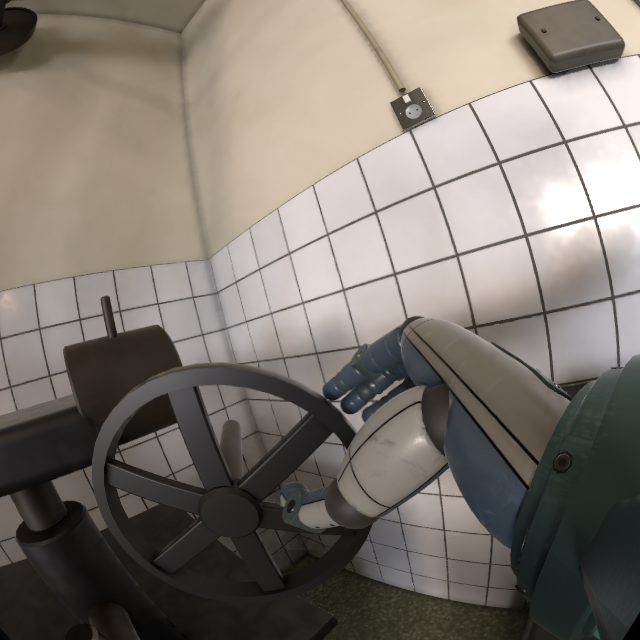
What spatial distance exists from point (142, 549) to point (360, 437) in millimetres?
209

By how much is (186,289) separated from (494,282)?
1.017 metres

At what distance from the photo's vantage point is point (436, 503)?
66.3 cm

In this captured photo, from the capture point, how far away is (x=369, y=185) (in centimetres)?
62.9

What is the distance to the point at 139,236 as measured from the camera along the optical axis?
3.058 ft

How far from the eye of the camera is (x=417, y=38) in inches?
17.43

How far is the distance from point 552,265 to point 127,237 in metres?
1.254

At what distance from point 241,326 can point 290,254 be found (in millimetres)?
377

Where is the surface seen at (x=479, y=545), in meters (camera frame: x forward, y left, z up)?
(0.583, -0.462, -0.653)

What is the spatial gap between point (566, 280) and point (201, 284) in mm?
1162

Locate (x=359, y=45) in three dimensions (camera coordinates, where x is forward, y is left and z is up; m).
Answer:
(0.536, -0.106, 0.734)

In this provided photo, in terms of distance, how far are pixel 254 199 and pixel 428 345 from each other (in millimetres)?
934

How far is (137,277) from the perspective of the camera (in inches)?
35.68

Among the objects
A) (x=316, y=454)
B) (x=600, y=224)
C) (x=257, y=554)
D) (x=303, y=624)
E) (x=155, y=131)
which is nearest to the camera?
(x=257, y=554)

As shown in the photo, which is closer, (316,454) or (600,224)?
(600,224)

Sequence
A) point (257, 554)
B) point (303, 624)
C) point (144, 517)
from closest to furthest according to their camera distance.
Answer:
point (257, 554)
point (303, 624)
point (144, 517)

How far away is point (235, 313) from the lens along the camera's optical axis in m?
1.074

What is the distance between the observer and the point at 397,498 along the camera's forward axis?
0.076 meters

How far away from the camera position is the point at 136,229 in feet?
3.034

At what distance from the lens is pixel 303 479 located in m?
1.024

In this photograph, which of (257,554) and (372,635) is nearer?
(257,554)

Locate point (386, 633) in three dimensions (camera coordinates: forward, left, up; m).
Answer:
(0.597, -0.238, -1.124)

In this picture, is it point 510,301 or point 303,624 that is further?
point 510,301
